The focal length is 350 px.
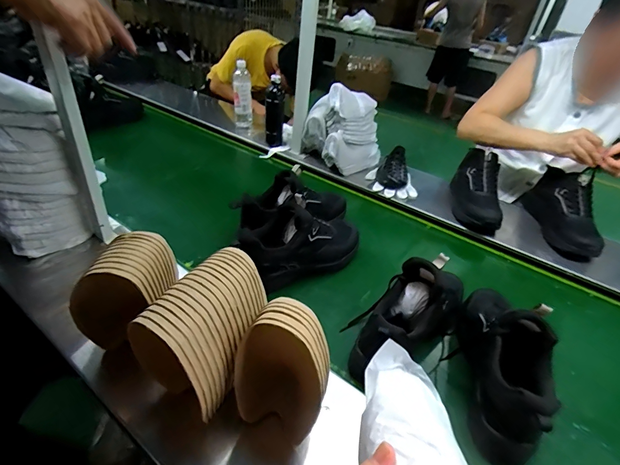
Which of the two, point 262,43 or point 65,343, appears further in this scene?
point 262,43

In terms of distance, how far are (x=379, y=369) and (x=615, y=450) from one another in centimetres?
42.1

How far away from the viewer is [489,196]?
87.8 cm

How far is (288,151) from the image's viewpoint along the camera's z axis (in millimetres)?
1149

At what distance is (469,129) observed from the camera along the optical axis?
3.161 feet

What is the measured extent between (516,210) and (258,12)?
1.842 m

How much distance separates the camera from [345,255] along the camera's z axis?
2.463 ft

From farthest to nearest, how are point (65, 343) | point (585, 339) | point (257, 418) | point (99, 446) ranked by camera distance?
point (99, 446) > point (65, 343) > point (585, 339) > point (257, 418)

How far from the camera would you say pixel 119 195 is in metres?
0.910

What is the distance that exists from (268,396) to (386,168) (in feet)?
2.576

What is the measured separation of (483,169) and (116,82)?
152.3cm

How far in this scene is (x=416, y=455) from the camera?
0.865ft

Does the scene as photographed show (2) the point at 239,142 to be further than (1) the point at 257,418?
Yes

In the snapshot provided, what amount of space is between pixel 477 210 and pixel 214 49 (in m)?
2.148

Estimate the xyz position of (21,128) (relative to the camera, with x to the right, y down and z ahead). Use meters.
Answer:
(-0.449, -0.162, 0.546)

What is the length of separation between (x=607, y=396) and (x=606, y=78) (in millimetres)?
727

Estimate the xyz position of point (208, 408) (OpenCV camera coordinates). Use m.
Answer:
(-0.119, 0.207, 0.412)

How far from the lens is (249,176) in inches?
47.07

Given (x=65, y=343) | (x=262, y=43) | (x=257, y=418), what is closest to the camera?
(x=257, y=418)

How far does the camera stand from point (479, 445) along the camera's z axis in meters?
0.496

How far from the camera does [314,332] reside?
39.5 centimetres

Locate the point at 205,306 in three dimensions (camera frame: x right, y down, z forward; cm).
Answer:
(-11.8, 8.3, 39.5)

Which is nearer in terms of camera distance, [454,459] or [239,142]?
[454,459]
